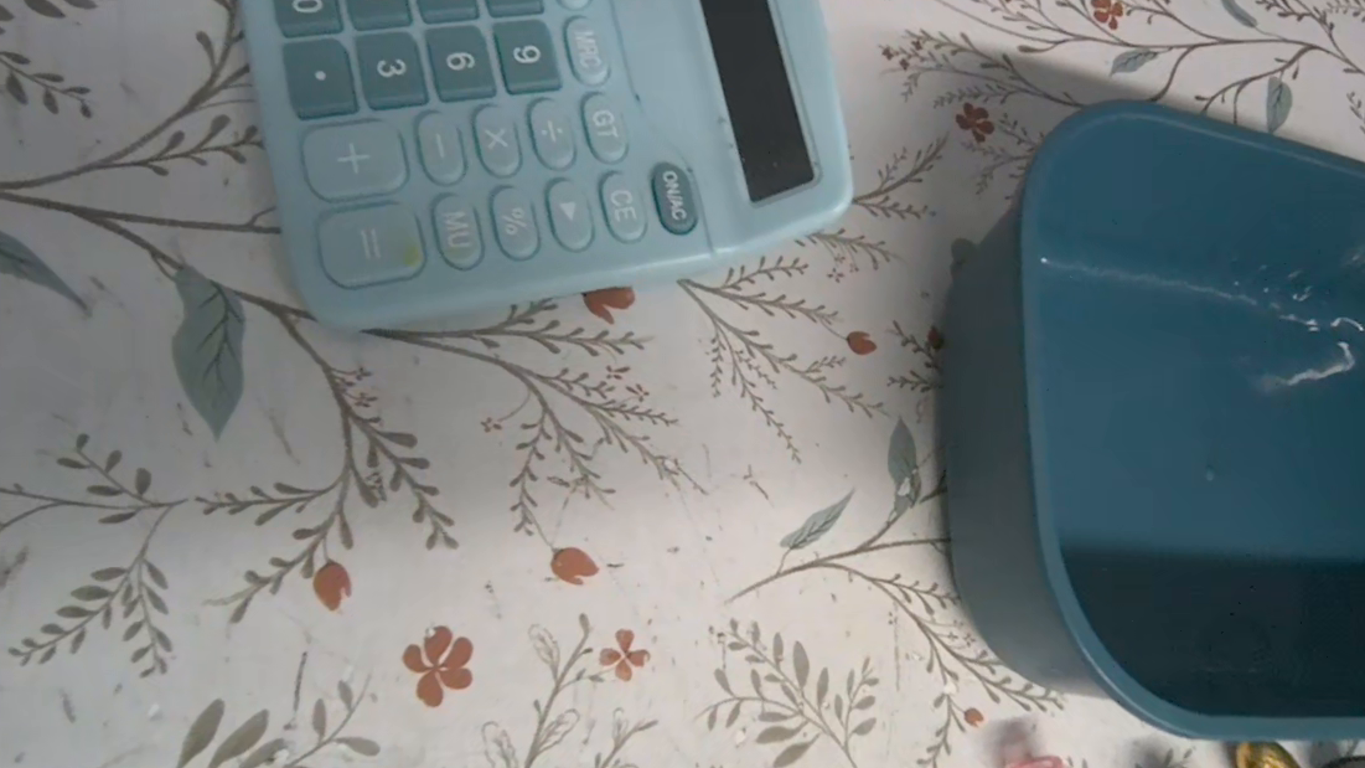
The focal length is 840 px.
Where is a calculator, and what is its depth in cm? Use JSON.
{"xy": [542, 71], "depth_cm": 22.3}
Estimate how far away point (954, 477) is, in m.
0.26
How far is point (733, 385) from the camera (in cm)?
25.0
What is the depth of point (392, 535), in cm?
21.0
